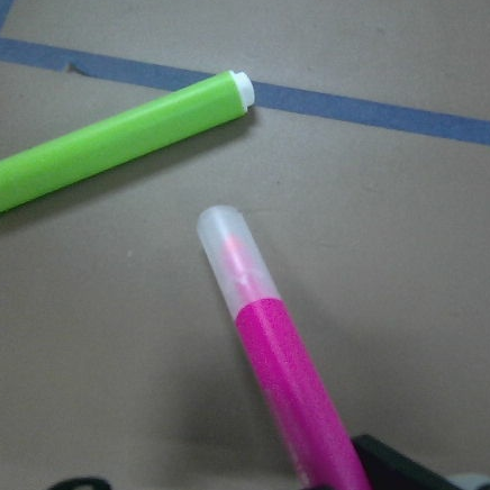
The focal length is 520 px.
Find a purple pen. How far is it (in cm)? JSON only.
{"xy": [311, 427], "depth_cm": 13.2}
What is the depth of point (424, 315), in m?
0.169
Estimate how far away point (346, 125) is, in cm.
19.0
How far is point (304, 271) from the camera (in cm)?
17.3
